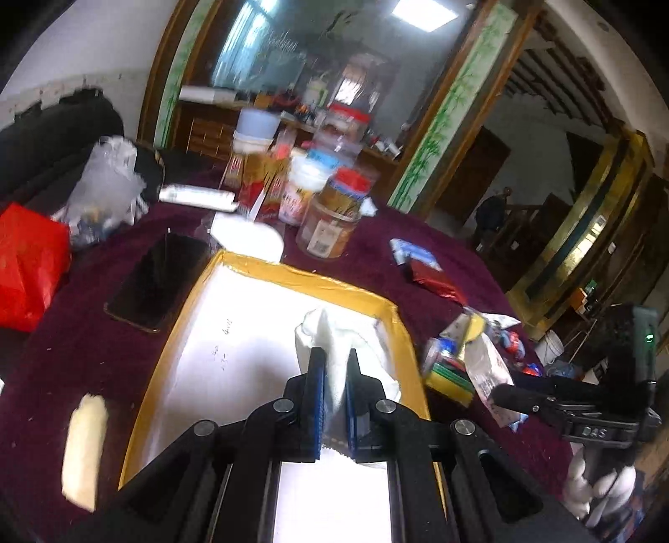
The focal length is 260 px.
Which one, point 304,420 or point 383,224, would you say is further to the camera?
point 383,224

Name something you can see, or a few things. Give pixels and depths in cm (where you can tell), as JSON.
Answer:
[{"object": "yellow-rimmed white box", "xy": [293, 278], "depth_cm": 30.8}, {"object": "crumpled white cloth", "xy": [330, 338]}]

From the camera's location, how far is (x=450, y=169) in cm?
118.9

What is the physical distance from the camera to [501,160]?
3654 mm

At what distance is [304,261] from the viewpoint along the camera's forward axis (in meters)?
0.39

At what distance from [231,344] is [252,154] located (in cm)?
28.9

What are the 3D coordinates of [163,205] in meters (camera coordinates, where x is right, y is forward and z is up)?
(-0.269, 0.336, 0.134)

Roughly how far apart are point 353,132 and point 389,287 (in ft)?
1.05

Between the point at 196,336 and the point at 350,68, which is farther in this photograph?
the point at 350,68

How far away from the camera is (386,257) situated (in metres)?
0.51

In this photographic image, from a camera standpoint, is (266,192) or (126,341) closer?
(126,341)

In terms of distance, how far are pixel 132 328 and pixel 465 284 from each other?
67.9 cm

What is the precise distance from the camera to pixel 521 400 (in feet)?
0.46

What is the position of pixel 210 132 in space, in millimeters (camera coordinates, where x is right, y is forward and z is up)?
(-615, 1037, 798)

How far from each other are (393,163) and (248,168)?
1033 millimetres

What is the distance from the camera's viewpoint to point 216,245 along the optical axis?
12.87 inches

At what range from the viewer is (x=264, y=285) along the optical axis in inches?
11.76

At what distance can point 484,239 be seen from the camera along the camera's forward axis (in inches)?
124.85
